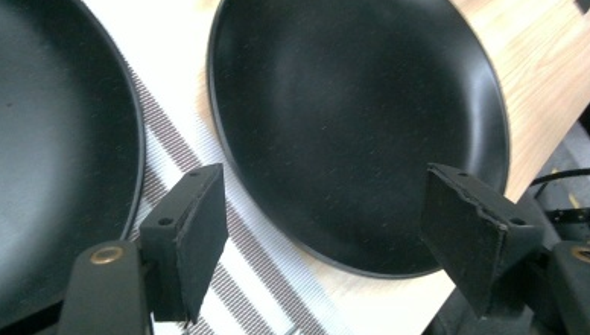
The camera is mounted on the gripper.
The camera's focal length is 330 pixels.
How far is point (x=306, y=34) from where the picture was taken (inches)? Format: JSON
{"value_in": 8.2}
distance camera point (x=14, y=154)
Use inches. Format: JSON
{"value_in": 5.6}
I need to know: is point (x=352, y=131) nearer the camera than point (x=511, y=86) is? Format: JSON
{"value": true}
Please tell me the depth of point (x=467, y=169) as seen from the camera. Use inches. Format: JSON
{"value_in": 9.1}
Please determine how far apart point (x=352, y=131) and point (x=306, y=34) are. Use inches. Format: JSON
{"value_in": 2.7}
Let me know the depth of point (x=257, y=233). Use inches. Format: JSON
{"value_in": 7.3}
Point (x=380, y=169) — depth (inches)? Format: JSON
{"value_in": 8.3}
